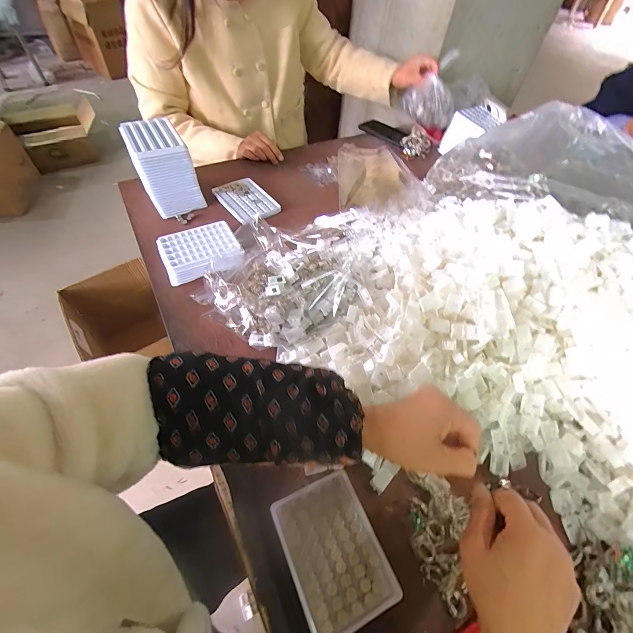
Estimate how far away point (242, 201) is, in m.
0.69
